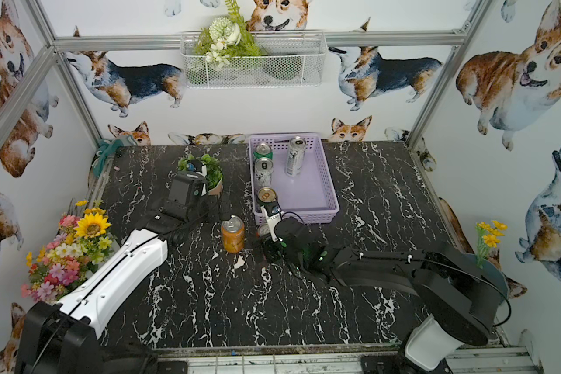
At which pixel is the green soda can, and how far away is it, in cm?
(262, 149), 107.4 cm
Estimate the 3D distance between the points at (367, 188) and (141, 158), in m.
0.815
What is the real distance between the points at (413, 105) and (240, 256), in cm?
80.2
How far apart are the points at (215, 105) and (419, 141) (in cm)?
78.2
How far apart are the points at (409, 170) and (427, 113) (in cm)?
20.9
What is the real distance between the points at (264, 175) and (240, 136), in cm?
32.4
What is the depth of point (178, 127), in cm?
121.7
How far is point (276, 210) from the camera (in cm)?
76.7
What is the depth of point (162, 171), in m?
1.168
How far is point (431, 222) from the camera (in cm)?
102.6
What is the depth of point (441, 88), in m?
1.066
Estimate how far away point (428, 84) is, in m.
1.094
